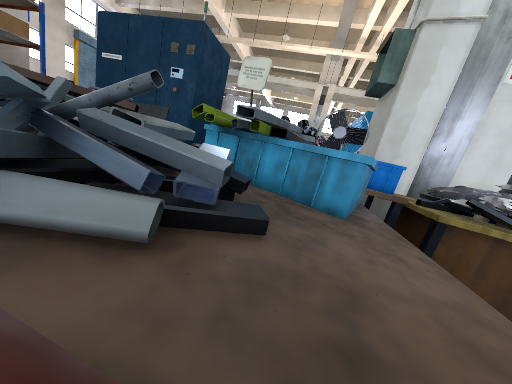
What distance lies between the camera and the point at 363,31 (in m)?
7.234

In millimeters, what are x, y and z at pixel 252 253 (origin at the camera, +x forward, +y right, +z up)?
(188, -4, -63)

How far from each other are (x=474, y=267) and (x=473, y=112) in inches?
58.25

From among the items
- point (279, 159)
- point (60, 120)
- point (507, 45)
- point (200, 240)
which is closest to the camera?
point (200, 240)

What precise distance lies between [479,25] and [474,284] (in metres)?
1.964

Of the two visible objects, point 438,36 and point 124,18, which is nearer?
point 438,36

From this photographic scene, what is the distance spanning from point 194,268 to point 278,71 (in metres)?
17.442

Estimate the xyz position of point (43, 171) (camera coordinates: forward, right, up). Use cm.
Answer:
(20.6, -23.8, 2.3)

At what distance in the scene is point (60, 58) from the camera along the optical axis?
8.863m

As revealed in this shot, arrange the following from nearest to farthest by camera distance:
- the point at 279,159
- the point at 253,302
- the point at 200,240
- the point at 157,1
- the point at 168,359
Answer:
the point at 168,359, the point at 253,302, the point at 200,240, the point at 279,159, the point at 157,1

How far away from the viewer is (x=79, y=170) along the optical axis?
0.236 m

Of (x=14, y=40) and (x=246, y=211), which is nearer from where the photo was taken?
(x=246, y=211)

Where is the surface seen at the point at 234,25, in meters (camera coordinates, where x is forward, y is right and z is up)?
(9.644, -1.126, 8.717)

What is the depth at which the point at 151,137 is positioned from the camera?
0.705ft

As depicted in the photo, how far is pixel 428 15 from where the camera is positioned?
1494 mm

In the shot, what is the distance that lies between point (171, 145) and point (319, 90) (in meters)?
11.237

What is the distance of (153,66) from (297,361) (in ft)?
11.862

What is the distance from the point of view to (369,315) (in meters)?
0.144

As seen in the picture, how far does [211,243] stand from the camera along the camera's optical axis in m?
0.188

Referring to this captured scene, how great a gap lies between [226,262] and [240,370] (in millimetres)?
82

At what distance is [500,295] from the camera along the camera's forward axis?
0.782 m

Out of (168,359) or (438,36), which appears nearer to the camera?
(168,359)

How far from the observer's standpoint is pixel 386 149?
5.629ft
